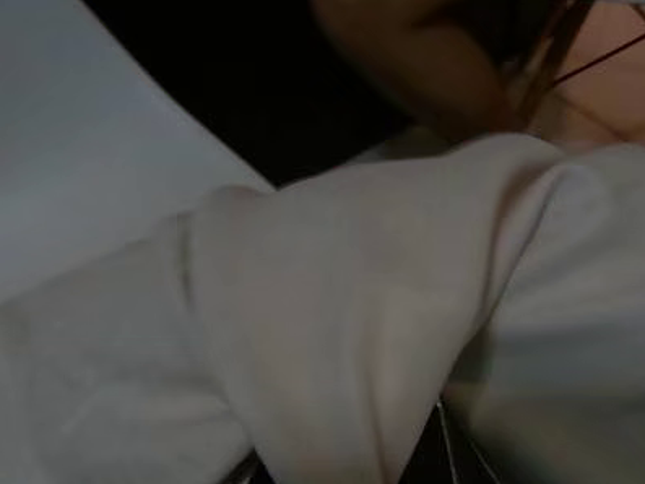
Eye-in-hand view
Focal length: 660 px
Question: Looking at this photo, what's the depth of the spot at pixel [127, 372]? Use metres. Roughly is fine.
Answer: Around 0.11 metres.

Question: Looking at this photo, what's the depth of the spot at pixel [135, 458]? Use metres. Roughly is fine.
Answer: Around 0.11 metres.

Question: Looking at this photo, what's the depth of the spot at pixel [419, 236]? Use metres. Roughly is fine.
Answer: Around 0.10 metres.

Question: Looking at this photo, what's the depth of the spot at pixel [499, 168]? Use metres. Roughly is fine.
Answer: Around 0.11 metres.

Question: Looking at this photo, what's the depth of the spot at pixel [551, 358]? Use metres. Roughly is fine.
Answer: Around 0.09 metres.

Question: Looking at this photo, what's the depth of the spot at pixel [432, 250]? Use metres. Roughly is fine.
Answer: Around 0.09 metres.

